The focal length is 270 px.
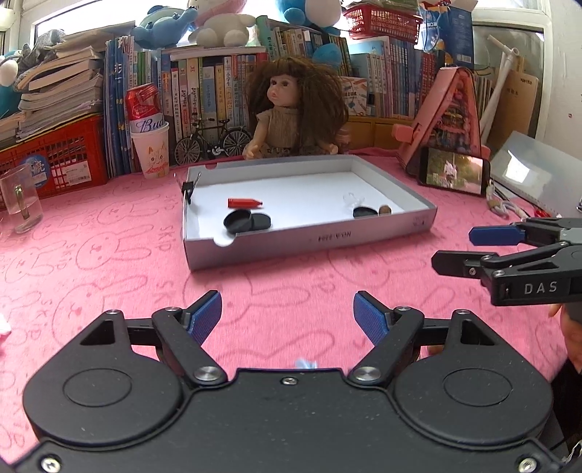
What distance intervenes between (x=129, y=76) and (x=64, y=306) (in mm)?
453

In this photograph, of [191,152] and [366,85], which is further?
[366,85]

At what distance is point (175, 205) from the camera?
0.37 m

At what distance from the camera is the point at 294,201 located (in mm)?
386

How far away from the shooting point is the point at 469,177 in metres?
0.45

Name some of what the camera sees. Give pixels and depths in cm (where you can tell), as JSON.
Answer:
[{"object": "small brown nut", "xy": [385, 210]}, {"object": "can", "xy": [144, 108], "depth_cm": 39.7}, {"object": "phone", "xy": [453, 175], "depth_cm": 45.9}, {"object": "shallow grey cardboard box", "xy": [313, 240], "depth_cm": 27.3}, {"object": "doll", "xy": [291, 113], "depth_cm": 48.5}, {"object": "clear glass", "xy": [20, 198]}]

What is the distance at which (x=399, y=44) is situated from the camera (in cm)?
57.3

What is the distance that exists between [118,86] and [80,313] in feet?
1.47

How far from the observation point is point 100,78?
1.236 ft

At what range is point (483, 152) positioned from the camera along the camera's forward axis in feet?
1.52

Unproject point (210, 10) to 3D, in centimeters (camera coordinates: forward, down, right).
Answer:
(46.7, -51.9, -18.9)

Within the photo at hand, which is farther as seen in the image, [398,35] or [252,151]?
[398,35]

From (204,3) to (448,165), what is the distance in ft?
2.18

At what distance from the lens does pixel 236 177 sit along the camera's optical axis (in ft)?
1.46

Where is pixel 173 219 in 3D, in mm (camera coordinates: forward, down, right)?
(339, -13, -155)

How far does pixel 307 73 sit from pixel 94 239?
434mm

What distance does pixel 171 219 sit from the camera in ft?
1.10

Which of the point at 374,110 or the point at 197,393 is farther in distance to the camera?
the point at 374,110
